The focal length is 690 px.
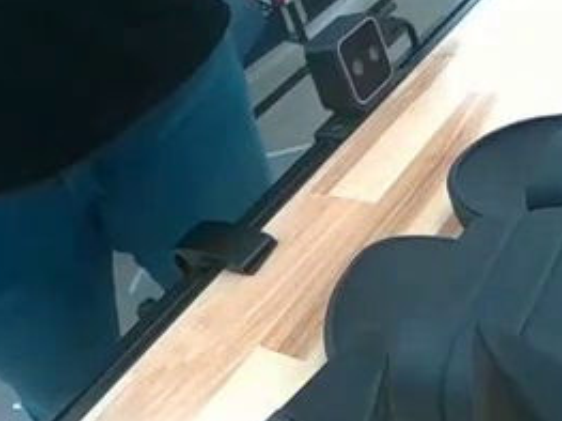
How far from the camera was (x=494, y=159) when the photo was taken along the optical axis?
0.309m

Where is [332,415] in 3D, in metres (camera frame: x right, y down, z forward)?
(0.006, 0.022, 0.072)

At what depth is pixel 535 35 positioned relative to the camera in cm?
44.1

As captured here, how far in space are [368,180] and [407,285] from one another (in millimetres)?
124

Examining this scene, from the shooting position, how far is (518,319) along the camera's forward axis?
0.191m

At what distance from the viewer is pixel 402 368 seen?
0.212 metres

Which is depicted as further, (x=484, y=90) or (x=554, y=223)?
(x=484, y=90)

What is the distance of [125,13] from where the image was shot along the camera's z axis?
46.7cm

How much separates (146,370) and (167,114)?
0.780ft

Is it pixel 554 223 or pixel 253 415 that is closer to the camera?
pixel 554 223

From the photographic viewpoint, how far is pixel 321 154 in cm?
41.3

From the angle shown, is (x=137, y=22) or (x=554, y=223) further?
(x=137, y=22)

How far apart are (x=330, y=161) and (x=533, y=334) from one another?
0.232 meters

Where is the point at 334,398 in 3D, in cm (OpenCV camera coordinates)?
(0.6, 2.1, 7.6)

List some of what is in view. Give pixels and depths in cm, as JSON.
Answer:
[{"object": "person", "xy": [1, 56], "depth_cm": 42.9}]

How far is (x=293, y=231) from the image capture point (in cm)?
36.5

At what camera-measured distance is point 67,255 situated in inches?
20.38

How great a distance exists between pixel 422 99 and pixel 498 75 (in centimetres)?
5.0
